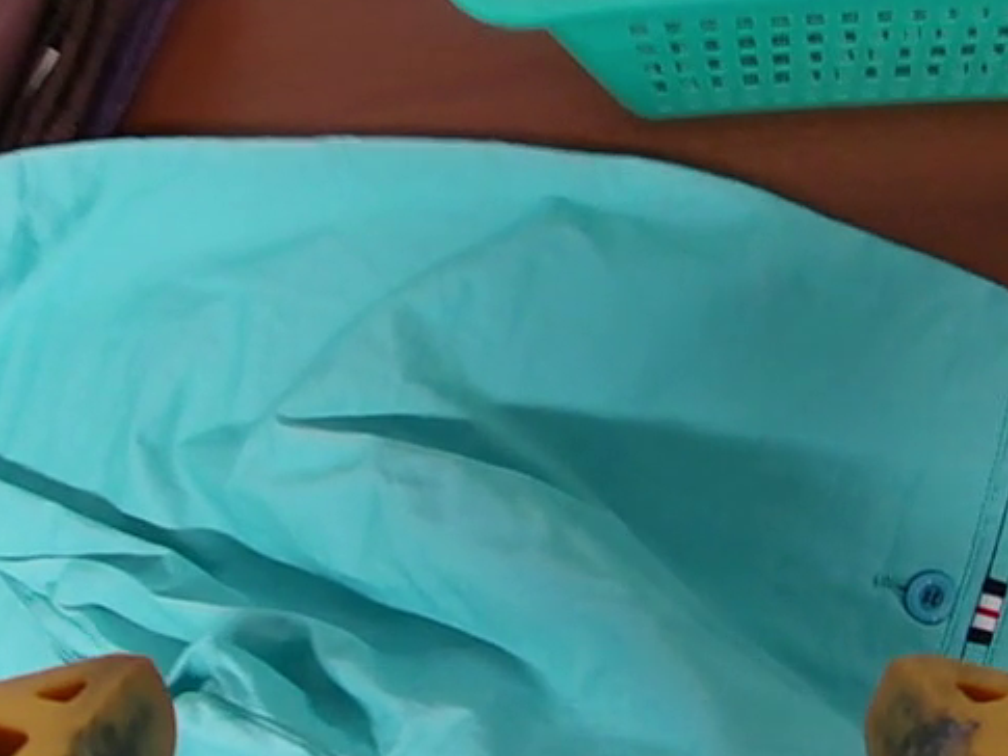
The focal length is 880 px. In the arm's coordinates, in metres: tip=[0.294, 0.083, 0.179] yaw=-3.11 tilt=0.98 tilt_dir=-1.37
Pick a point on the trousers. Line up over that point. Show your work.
Trousers: at (564, 441)
Spot straight below the gripper: (671, 685)
Gap right in the picture ≈ -0.036 m
Gap up in the picture ≈ 0.076 m
Picture right, in the arm's axes = (cos(yaw), sin(yaw)) = (cos(-3.11), sin(-3.11)) = (-1.000, -0.032)
Picture up, in the arm's axes = (-sin(yaw), cos(yaw)) = (0.032, -1.000)
Move = gap right × picture right + gap up × picture up = -0.036 × (-1.000, -0.032) + 0.076 × (0.032, -1.000) = (0.038, -0.075) m
Goal = tip + move = (0.294, 0.083) + (0.038, -0.075) = (0.332, 0.008) m
Distance to move = √(0.038² + (-0.075)²) = 0.084 m
Lined up before moving (within 0.02 m)? 0.084 ≥ 0.02, so no
